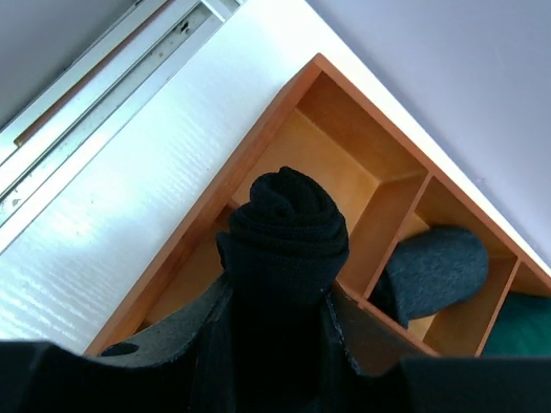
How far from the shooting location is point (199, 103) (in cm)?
22.8

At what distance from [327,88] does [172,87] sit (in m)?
0.082

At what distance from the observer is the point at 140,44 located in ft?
0.777

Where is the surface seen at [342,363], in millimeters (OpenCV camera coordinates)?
(11, 26, 66)

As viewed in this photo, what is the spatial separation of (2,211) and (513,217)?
12.74 inches

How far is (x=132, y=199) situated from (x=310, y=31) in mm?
148

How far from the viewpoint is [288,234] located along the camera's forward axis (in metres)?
0.114

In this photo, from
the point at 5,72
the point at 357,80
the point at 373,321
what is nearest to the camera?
the point at 373,321

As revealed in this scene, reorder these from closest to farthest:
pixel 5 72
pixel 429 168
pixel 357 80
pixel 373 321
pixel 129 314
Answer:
pixel 373 321 → pixel 129 314 → pixel 5 72 → pixel 429 168 → pixel 357 80

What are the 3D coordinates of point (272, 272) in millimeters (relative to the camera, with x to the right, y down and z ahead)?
(-1, 18, 113)

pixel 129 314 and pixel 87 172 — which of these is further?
pixel 87 172

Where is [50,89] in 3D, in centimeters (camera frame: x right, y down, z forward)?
(-11.7, -6.1, 22.2)

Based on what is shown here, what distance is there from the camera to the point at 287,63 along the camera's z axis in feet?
0.817

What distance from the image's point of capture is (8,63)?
0.181 meters

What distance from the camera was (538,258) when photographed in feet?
1.018

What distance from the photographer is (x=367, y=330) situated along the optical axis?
0.284 feet

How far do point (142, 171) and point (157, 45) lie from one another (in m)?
0.077

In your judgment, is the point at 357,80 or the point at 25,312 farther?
the point at 357,80

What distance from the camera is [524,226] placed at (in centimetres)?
29.5

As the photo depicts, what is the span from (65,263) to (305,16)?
0.196 meters

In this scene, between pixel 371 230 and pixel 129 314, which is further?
pixel 371 230

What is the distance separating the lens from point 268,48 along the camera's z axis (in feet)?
0.807

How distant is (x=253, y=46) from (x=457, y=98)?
0.124m
